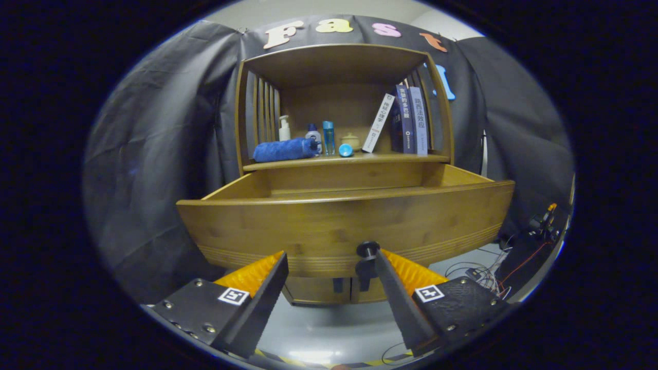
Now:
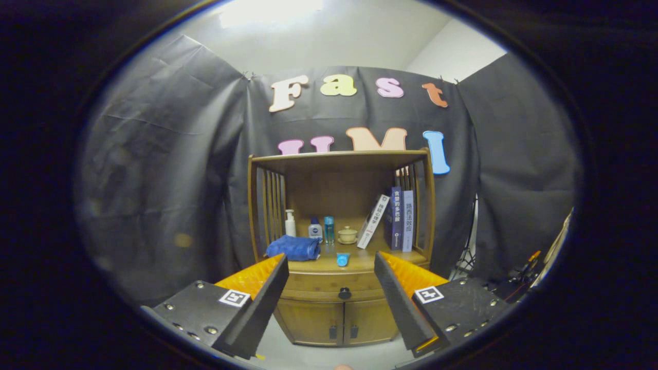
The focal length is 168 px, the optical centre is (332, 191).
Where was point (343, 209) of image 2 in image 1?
[344, 119]
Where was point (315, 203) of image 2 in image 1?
[313, 114]
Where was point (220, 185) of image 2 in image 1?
[211, 112]
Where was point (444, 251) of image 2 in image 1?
hidden
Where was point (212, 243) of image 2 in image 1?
[197, 175]
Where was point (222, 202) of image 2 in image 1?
[212, 131]
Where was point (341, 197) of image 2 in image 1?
[340, 107]
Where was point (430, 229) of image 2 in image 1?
[446, 118]
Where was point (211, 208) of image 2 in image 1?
[199, 136]
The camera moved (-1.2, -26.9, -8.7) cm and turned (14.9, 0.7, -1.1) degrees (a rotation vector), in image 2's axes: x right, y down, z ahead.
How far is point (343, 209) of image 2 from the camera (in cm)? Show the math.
Match in image 1: (344, 119)
Lens distortion: too large to triangulate
Depth by eye: about 82.6 cm
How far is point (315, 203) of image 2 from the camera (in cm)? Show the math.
Match in image 1: (313, 114)
Lens distortion: too large to triangulate
Depth by eye: about 83.6 cm
